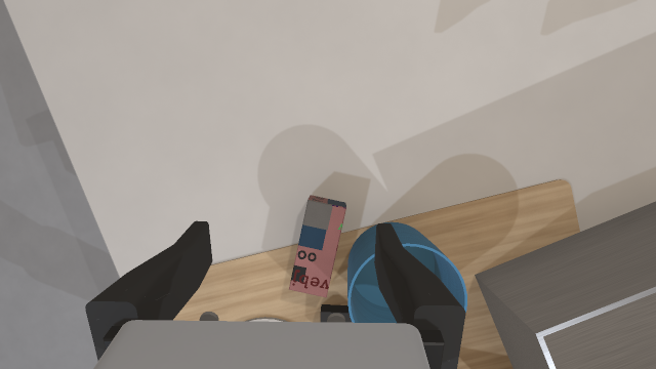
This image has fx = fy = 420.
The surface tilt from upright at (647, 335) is 90 degrees.
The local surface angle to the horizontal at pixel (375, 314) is 88 degrees.
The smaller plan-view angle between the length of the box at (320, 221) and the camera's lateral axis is 78 degrees.
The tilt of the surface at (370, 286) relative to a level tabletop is 0 degrees.
